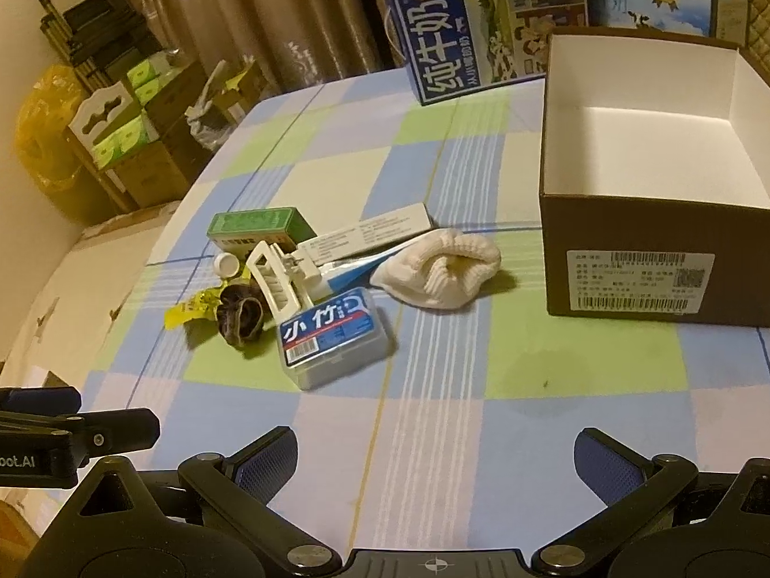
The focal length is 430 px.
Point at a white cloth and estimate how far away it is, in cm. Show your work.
Pixel: (444, 268)
Edges: (399, 300), (488, 239)
Size in pixels = √((488 - 399)² + (300 - 239)²) = 108 px
Actual size ≈ 9.0 cm
Depth = focal length × actual size / size in pixels = 430 × 9.0 / 108 = 35.8 cm
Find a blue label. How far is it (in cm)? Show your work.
Pixel: (342, 320)
Edges: (281, 344), (370, 307)
Size in pixels = √((370 - 281)² + (344 - 307)²) = 96 px
Actual size ≈ 7.8 cm
Depth = focal length × actual size / size in pixels = 430 × 7.8 / 96 = 34.9 cm
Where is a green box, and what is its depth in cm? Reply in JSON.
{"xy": [236, 231], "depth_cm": 41.2}
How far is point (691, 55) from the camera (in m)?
0.38
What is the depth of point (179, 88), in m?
1.07
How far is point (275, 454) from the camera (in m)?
0.11
